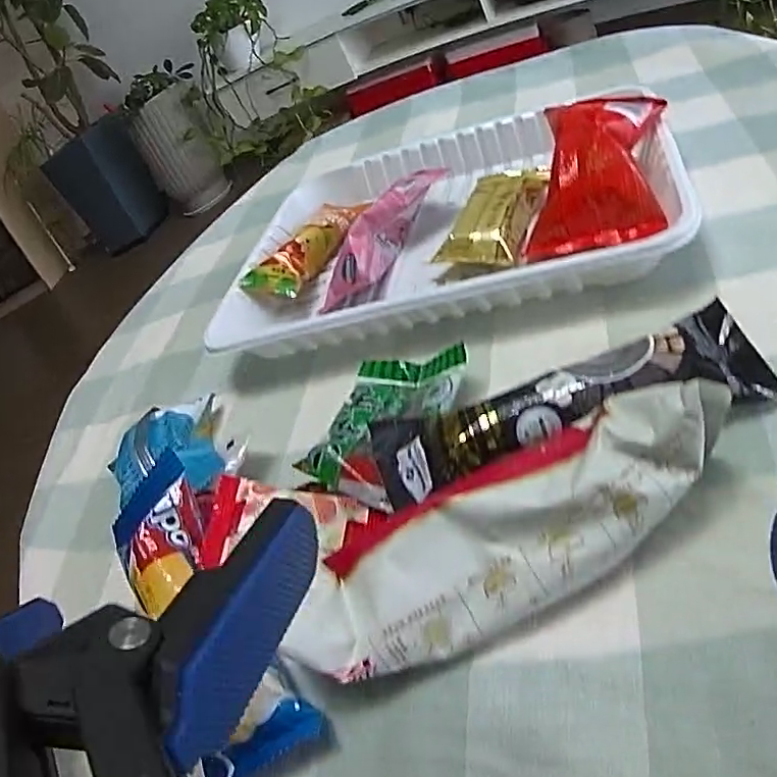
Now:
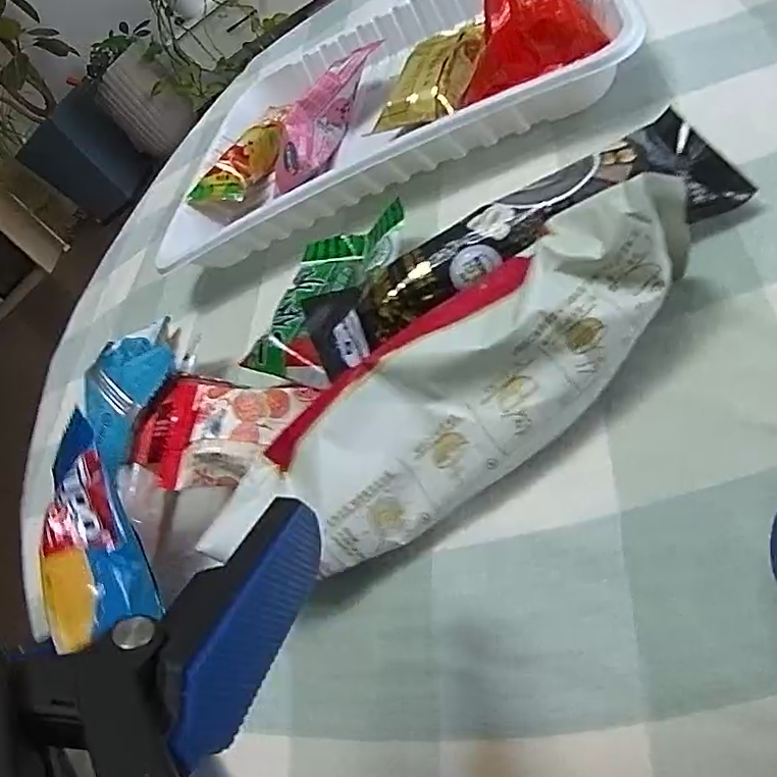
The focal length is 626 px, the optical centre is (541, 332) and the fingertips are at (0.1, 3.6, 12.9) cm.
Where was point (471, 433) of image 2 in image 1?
[520, 573]
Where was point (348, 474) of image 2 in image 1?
[405, 593]
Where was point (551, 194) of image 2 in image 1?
[609, 371]
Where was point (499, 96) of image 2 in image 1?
[563, 260]
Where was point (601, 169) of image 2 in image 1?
[655, 355]
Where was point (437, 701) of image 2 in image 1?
out of view
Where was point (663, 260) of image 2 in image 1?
[701, 449]
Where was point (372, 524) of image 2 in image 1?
[422, 638]
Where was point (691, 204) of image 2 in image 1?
[731, 402]
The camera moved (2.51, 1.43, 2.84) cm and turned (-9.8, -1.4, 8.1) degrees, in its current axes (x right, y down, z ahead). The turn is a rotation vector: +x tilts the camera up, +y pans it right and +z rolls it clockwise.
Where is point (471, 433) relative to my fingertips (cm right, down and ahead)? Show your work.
Match in image 1: (520, 573)
Lens distortion: small
With the camera's turn undone = (520, 573) rotated by (9.8, 1.4, -8.1) degrees = (561, 456)
Shift in x = 561 - 471 = 90 px
Pixels from centre = 561 - 541 = 20 px
Depth = (focal length * move right - pixels from centre * move ahead) / shift = (626 * 2.51 - 20 * 2.84) / 90 = (1571.26 - 56.8) / 90 = 1514.46 / 90 = 16.8 cm
Right of the camera = (x - centre x) * depth / focal length = (471 - 541) * 16.8 / 626 = -1.9 cm
Down from the camera = (y - centre y) * depth / focal length = (433 - 332) * 16.8 / 626 = 2.7 cm
From the fingertips = (right, down, depth) - fingertips = (-1.9, 2.7, 16.8) - (0.1, 3.6, 12.9) = (-2.0, -0.9, 3.9) cm
Would the fingertips close on that exact spot? no
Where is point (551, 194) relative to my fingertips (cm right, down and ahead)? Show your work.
Match in image 1: (609, 371)
Lens distortion: small
With the camera's turn undone = (609, 371) rotated by (9.8, 1.4, -8.1) degrees = (622, 253)
Shift in x = 622 - 551 = 71 px
Pixels from centre = 622 - 541 = 81 px
Depth = (focal length * move right - pixels from centre * move ahead) / shift = (626 * 2.51 - 81 * 2.84) / 71 = (1571.26 - 230.04) / 71 = 1341.22 / 71 = 18.9 cm
Right of the camera = (x - centre x) * depth / focal length = (551 - 541) * 18.9 / 626 = 0.3 cm
Down from the camera = (y - centre y) * depth / focal length = (194 - 332) * 18.9 / 626 = -4.2 cm
From the fingertips = (right, down, depth) - fingertips = (0.3, -4.2, 18.9) - (0.1, 3.6, 12.9) = (0.2, -7.8, 6.0) cm
Would the fingertips close on that exact spot? no
